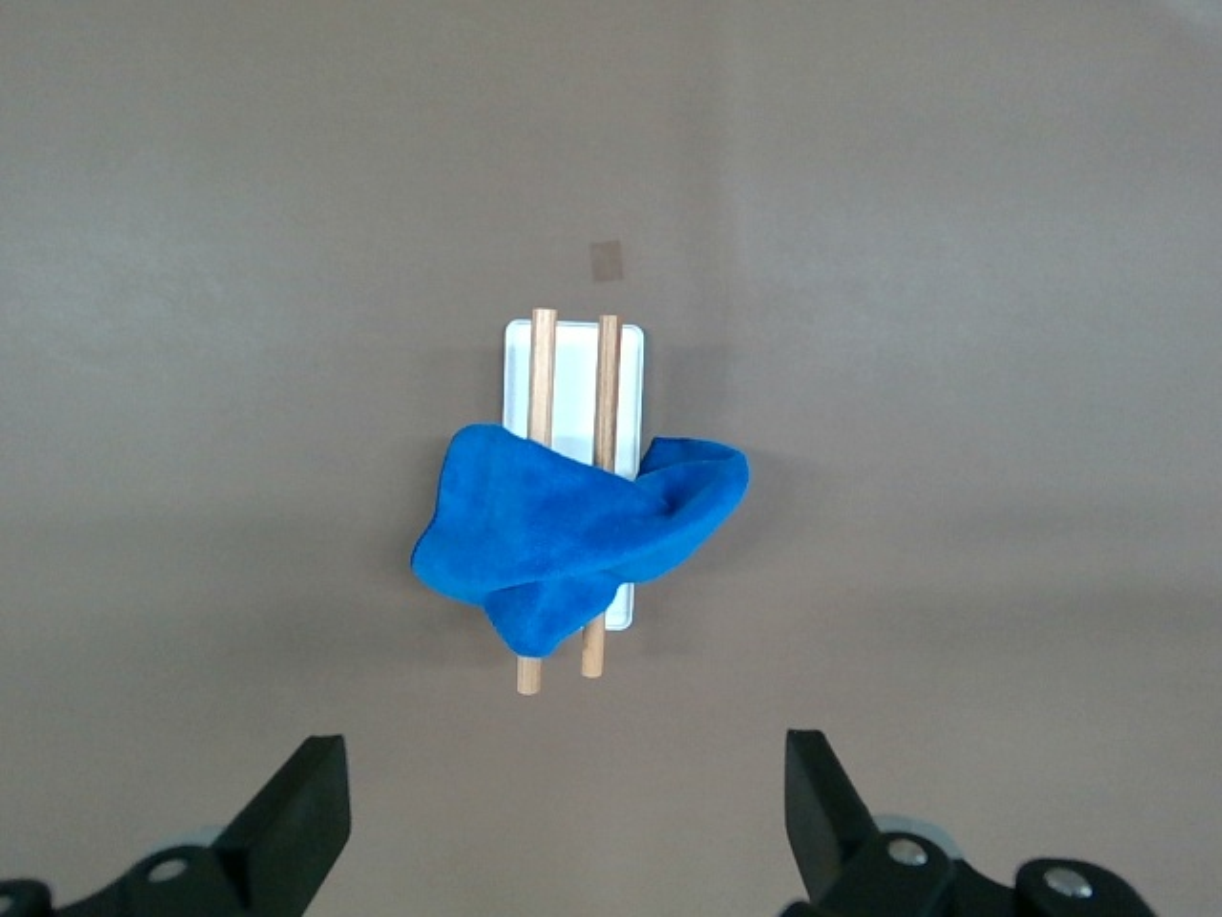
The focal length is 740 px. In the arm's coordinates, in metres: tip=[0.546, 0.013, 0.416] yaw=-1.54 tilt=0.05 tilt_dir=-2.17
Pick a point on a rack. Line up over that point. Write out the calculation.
Rack: pixel (543, 383)
Where the gripper would land: (579, 517)
Error right in the picture: about -0.021 m
Error up in the picture: about 0.079 m
Picture right, in the arm's axes = (cos(yaw), sin(yaw)) = (cos(-1.54), sin(-1.54)) = (0.031, -1.000)
Picture up, in the arm's axes = (-sin(yaw), cos(yaw)) = (1.000, 0.031)
Move = error right * picture right + error up * picture up = -0.021 * (0.031, -1.000) + 0.079 * (1.000, 0.031) = (0.078, 0.023) m
Goal = tip + move = (0.546, 0.013) + (0.078, 0.023) = (0.624, 0.036) m
Distance to move = sqrt(0.078^2 + 0.023^2) = 0.081 m
Already lined up (within 0.02 m)? 0.081 >= 0.02, so no
